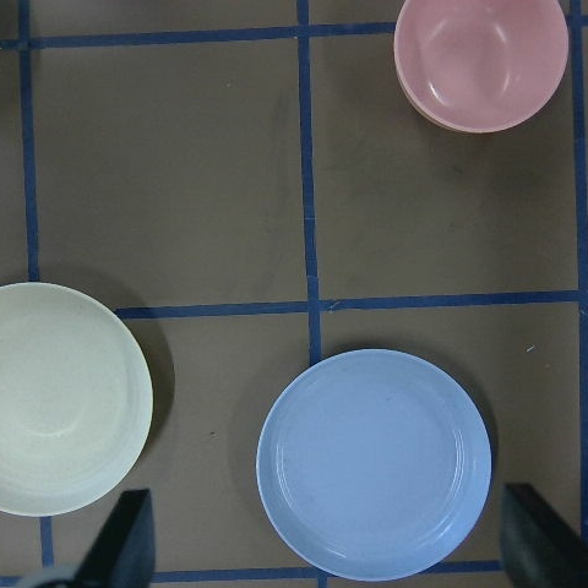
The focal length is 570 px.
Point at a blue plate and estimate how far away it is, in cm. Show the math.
Location: (374, 462)
Edge pixels: (256, 465), (493, 465)
Size in pixels = 493 - 256 = 237 px
Actual size: about 20.2 cm
Depth = focal length * actual size / size in pixels = 570 * 20.2 / 237 = 48.6 cm
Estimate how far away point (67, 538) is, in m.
0.514
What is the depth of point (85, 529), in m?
0.513
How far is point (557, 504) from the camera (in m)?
0.508
